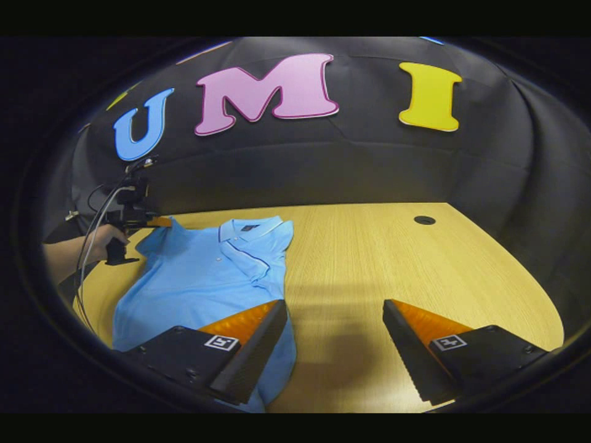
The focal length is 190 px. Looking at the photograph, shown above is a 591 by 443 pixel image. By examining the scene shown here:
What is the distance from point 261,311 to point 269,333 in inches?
1.09

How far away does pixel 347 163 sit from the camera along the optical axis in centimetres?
48.0

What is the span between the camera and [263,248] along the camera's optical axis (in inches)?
14.49

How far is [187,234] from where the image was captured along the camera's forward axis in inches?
19.66

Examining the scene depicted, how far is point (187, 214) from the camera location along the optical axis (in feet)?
2.295

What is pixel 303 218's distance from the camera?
0.491 m

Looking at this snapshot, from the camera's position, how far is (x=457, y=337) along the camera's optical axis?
0.147 feet

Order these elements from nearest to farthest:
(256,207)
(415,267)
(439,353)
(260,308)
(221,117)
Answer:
1. (439,353)
2. (260,308)
3. (415,267)
4. (221,117)
5. (256,207)

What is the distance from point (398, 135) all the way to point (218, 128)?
50.4cm

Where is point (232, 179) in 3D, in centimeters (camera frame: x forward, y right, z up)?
(56.7, -21.2, 15.5)

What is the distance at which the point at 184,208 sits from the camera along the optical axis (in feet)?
2.238

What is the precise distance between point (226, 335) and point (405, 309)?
0.410ft

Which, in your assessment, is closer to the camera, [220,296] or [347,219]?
[220,296]

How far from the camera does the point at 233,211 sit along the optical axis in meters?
0.621

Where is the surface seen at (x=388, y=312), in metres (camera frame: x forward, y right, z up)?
(0.112, 0.068, -0.079)

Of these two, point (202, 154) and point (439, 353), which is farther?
point (202, 154)

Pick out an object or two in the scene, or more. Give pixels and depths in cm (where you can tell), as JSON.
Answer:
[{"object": "cable", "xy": [91, 233]}, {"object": "light blue polo shirt", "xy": [204, 279], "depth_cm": 30.2}, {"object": "wooden table", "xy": [370, 258], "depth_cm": 30.0}, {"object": "black cloth wall", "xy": [370, 172], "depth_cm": 48.6}]

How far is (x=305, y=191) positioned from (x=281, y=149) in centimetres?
16.9
